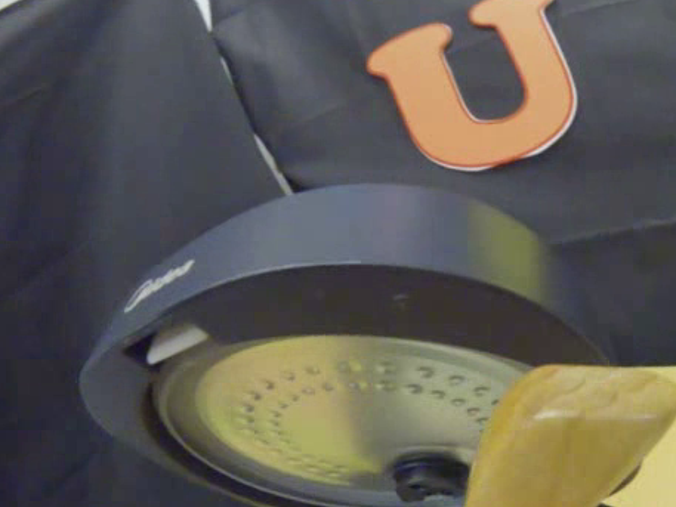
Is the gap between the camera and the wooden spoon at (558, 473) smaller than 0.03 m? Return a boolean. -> false
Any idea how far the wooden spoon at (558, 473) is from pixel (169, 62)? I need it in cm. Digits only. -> 91.9
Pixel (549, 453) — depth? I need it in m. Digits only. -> 0.067
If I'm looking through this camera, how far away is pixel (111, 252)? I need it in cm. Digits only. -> 91.0
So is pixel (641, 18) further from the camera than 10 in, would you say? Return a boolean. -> true
